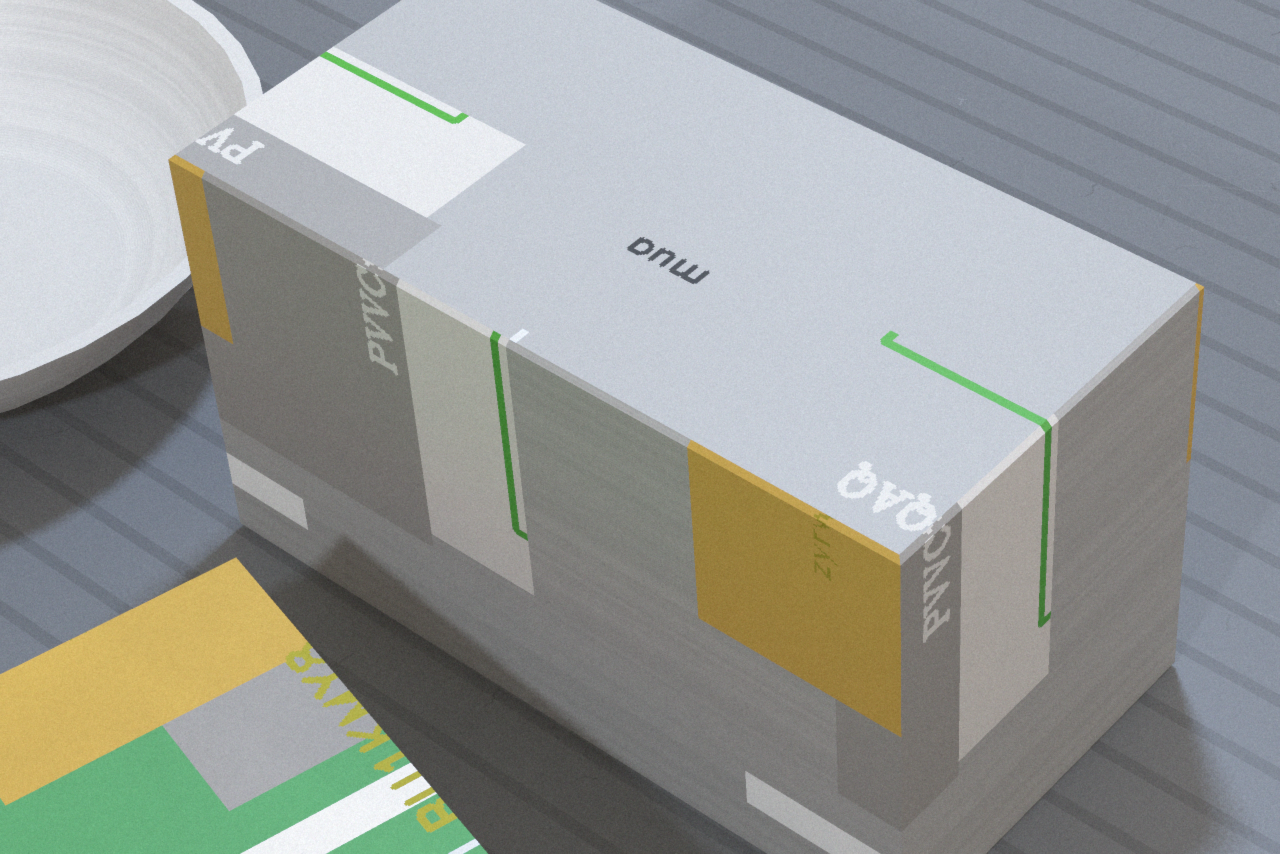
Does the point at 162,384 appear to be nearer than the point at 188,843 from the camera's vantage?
No

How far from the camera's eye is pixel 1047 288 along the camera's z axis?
17.01 inches

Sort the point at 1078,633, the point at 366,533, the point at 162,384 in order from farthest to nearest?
the point at 162,384 → the point at 366,533 → the point at 1078,633

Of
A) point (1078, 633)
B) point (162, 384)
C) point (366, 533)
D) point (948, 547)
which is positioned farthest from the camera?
point (162, 384)

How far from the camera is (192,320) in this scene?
0.55m

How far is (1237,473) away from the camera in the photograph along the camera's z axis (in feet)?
1.68

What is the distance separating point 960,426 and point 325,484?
11.5 centimetres

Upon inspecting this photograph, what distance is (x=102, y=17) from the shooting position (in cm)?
57.8

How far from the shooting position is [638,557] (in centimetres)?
43.8

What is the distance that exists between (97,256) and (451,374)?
0.443 feet

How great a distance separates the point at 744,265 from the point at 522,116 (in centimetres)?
4.7

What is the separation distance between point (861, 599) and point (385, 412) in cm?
8.8

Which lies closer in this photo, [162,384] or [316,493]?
[316,493]

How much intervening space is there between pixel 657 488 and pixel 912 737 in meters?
0.05

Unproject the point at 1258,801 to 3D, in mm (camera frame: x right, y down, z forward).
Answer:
(88, 53, 462)

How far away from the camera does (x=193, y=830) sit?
0.42 m

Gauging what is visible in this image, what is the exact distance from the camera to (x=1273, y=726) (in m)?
0.47

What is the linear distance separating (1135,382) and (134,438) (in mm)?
180

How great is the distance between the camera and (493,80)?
0.47 meters

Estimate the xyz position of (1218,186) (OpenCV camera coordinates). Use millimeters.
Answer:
(100, -41, 562)

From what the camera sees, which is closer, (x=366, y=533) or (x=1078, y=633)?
(x=1078, y=633)

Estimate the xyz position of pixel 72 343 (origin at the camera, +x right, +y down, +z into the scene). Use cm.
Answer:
(-8.8, -1.3, 50.4)

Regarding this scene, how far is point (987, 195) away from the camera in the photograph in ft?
1.47
